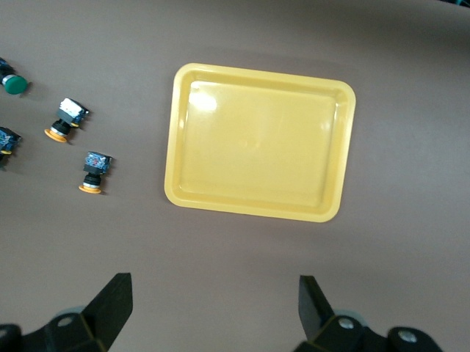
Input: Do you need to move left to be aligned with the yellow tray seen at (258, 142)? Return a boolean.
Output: false
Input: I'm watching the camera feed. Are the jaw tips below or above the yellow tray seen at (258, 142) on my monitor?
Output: below
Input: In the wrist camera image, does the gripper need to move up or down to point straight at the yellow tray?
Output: up
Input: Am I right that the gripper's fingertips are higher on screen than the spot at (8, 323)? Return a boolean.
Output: true
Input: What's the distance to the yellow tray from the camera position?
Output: about 0.554 m
